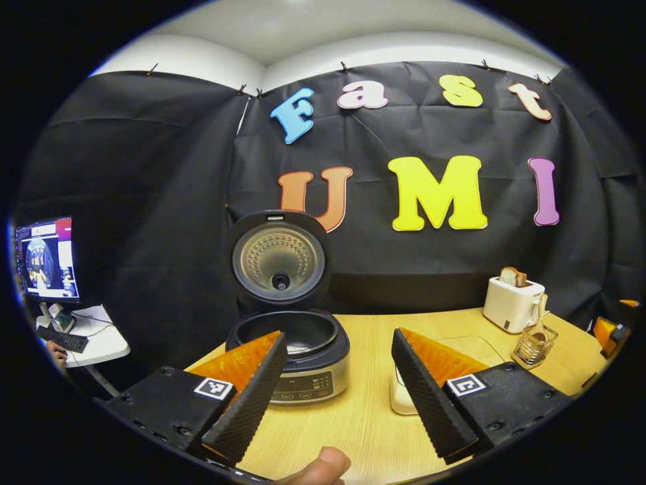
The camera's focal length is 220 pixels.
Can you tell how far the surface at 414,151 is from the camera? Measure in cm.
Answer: about 62.0 cm
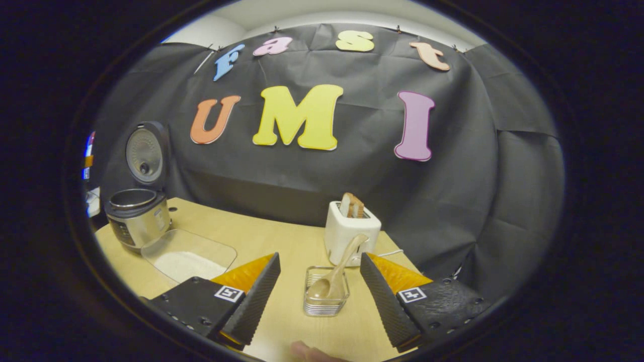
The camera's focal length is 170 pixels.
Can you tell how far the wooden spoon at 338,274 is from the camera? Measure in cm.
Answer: about 27.7 cm
